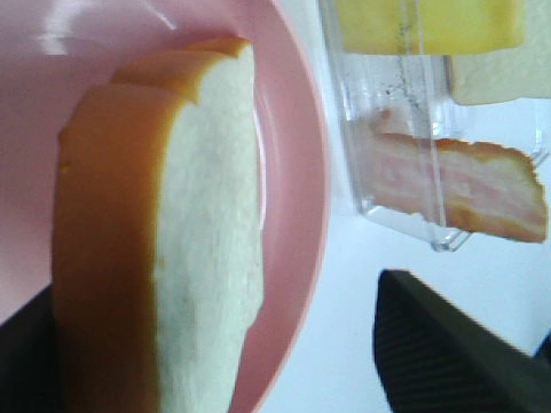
Which way, left or right, should the bacon strip at (493,190) be dragged across the image to reach the bread slice at (158,235)? Answer: left
Is a 0.23 m forward movement of the gripper going to overshoot the bacon strip at (493,190) with the fingertips? Reply YES or NO. Answer: YES
If the robot picked up the bread slice at (158,235) and set it down at the bacon strip at (493,190), would the object move farther from the camera or closer to the camera? Answer: farther
